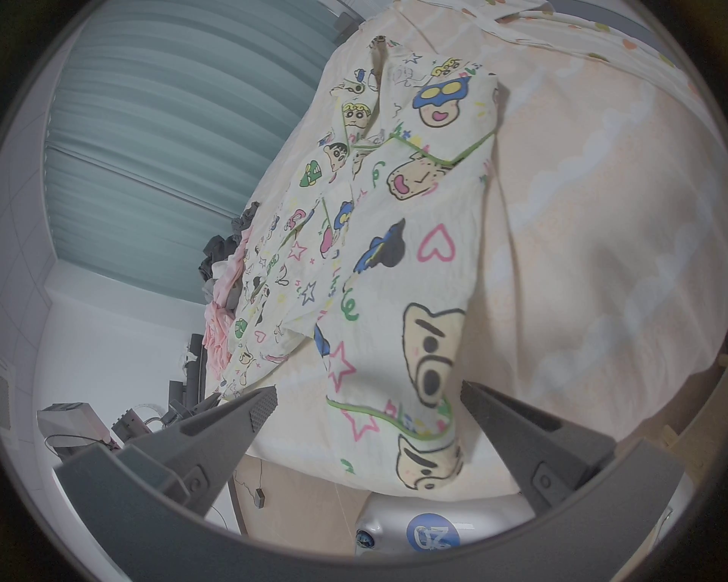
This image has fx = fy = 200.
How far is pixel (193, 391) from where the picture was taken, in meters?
I'd say 1.644 m.
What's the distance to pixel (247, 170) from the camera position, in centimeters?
Depth: 123.7 cm.
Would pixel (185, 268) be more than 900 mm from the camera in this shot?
Yes
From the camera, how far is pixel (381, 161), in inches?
Estimated at 5.3 in.
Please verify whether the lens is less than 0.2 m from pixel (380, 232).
Yes
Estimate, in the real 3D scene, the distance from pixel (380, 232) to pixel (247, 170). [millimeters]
roughly 1695 mm
